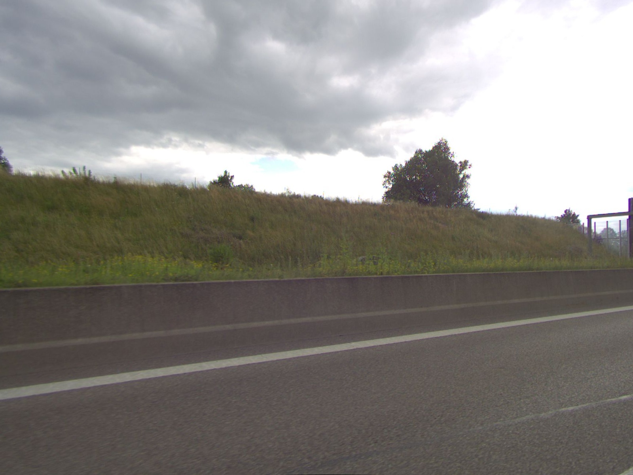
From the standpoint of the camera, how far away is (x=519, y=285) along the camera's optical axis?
8825mm

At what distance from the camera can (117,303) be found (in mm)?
5019

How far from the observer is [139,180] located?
41076 mm

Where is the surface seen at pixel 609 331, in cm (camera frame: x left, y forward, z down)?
(-508, 654, 156)

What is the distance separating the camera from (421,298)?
7.42 metres

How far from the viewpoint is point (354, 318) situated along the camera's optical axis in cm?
661

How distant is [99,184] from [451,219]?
44.5 metres

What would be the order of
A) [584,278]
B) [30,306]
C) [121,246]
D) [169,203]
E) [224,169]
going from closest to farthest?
[30,306], [584,278], [121,246], [169,203], [224,169]

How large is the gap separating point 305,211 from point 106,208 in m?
20.1

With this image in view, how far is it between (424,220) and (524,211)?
30.0 m

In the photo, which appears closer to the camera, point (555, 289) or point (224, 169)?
point (555, 289)

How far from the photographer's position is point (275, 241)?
38.1m

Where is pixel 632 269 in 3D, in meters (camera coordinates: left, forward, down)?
(-9.71, 11.58, 0.96)

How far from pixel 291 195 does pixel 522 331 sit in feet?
143

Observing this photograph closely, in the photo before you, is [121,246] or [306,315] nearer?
[306,315]

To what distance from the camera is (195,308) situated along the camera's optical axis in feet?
17.9

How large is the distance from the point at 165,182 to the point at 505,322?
40.2 metres

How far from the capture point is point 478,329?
662 centimetres

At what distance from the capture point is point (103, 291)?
496 cm

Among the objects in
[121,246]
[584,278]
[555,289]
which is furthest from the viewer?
[121,246]

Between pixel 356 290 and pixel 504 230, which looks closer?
pixel 356 290

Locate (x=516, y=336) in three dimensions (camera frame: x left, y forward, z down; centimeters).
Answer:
(-323, 616, 153)

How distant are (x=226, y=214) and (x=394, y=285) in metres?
35.1
